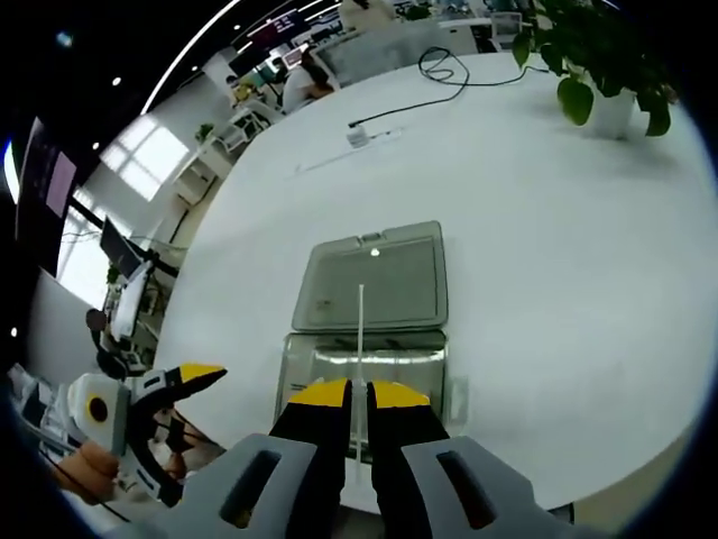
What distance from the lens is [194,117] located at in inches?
143.30

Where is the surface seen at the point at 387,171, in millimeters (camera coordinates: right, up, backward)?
(46, 172, -367)

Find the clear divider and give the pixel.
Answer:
[360, 337]

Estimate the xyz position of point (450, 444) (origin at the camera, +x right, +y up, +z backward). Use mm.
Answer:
(30, -57, -60)

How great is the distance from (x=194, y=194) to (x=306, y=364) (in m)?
4.95

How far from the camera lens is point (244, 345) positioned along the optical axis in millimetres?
332

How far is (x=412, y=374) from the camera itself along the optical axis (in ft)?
0.69

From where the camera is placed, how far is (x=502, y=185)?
25.8 cm

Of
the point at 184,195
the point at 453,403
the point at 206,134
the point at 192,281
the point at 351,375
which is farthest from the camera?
the point at 184,195

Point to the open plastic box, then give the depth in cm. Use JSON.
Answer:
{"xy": [393, 281], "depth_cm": 24.2}

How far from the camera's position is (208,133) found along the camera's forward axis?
291.9 centimetres

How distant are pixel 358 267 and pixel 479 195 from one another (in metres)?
0.18

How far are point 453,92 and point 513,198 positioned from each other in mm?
397

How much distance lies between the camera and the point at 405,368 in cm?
21.5

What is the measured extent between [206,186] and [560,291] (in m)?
5.28

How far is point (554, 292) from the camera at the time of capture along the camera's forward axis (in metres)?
0.18

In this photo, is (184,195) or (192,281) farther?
(184,195)

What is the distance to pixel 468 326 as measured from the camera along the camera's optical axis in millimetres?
209

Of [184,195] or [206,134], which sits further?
[184,195]
